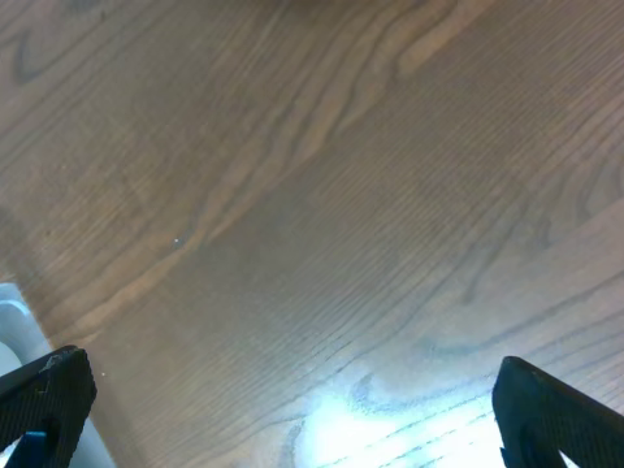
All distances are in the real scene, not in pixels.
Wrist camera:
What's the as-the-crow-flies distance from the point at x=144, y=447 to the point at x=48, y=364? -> about 391 mm
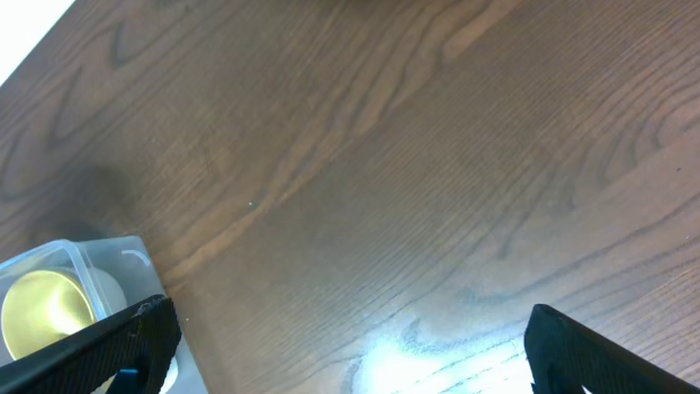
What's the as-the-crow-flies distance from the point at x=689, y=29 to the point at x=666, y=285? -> about 220 mm
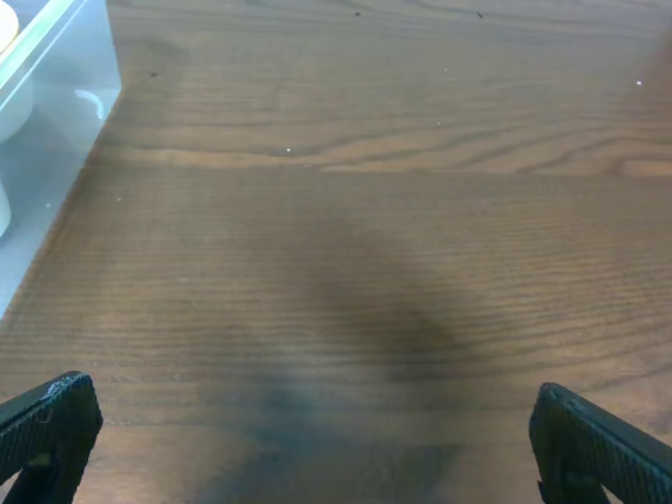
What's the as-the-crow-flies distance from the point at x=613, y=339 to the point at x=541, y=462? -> about 189 mm
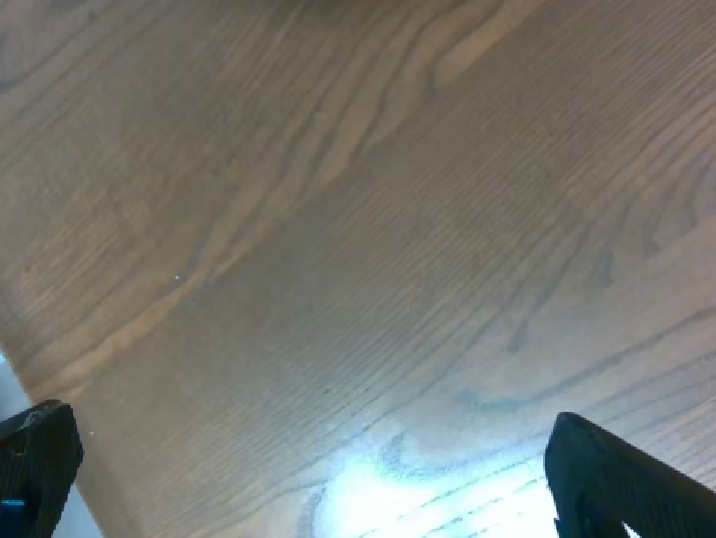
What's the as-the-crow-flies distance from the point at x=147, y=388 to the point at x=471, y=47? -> about 361 mm
